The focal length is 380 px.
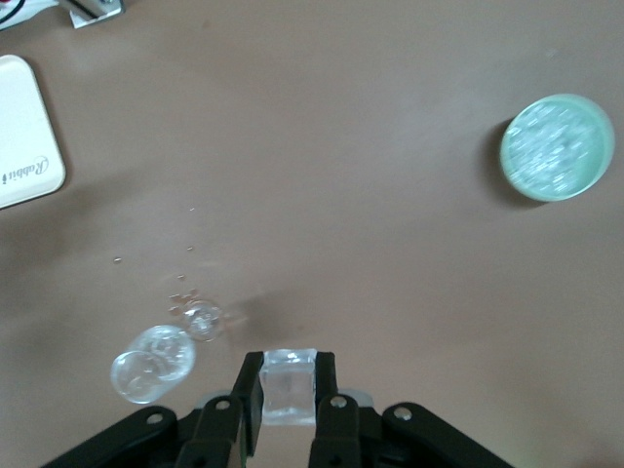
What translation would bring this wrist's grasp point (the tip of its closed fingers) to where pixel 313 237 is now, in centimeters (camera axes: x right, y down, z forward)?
(1.0, -5.7, 42.1)

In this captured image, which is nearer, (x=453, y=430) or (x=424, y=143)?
(x=453, y=430)

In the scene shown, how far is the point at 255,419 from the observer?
133mm

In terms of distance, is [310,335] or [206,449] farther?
[310,335]

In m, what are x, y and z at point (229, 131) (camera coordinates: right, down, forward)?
(-0.130, -0.161, 0.580)

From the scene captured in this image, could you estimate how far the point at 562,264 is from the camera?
55.6 cm

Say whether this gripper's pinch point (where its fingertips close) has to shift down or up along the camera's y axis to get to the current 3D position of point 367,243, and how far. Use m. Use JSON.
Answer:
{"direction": "up", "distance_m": 0.048}

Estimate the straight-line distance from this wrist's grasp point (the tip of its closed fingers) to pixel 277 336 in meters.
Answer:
0.456

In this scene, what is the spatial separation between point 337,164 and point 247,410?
0.481 meters

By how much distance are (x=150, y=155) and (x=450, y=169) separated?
46.4 centimetres

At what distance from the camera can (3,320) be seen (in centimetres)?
64.5

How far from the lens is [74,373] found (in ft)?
2.113

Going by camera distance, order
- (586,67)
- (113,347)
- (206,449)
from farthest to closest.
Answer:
(113,347) → (586,67) → (206,449)

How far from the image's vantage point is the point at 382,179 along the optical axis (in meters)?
0.567

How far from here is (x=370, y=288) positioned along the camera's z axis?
0.584m

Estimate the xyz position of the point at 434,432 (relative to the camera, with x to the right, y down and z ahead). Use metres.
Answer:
(0.032, 0.052, 0.100)

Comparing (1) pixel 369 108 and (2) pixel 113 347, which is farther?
(2) pixel 113 347

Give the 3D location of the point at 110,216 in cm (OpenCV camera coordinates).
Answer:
(-33.1, -3.0, 61.0)

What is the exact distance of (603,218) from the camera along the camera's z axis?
54.4 cm

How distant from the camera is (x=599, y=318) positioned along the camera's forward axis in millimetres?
559

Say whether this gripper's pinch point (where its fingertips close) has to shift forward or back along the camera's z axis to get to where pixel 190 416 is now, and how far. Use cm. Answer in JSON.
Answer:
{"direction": "back", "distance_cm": 4.4}

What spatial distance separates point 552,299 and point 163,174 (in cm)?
62.9

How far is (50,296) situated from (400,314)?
0.583 m

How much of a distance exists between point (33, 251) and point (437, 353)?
0.683 meters

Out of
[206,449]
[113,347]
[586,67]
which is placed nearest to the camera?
[206,449]

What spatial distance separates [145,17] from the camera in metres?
0.574

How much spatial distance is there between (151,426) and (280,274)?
49.1cm
